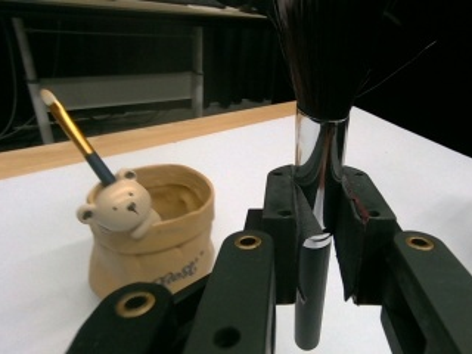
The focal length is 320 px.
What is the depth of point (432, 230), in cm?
34.8
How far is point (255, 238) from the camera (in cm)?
7.2
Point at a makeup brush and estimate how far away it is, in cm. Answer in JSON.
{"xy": [90, 155], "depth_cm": 19.6}
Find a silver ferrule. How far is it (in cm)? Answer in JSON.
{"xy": [320, 134], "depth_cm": 8.3}
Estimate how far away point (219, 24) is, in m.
1.20
